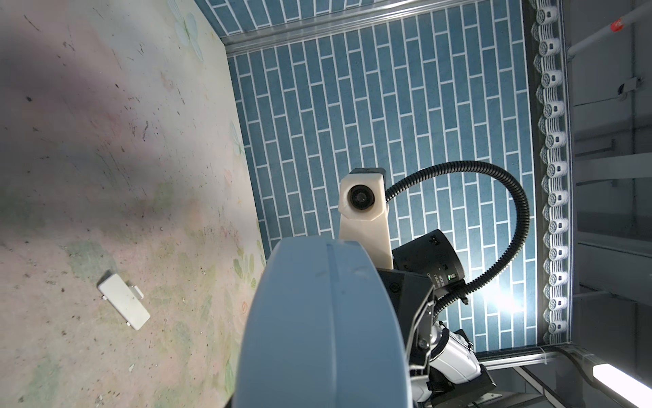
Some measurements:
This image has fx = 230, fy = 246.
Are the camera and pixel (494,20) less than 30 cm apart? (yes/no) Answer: No
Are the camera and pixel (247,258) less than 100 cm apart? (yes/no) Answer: Yes
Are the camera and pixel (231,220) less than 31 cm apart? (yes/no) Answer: No
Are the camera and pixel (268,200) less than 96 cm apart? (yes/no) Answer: Yes
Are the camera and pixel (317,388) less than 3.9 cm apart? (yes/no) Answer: No
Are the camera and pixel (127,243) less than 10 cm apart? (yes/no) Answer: No
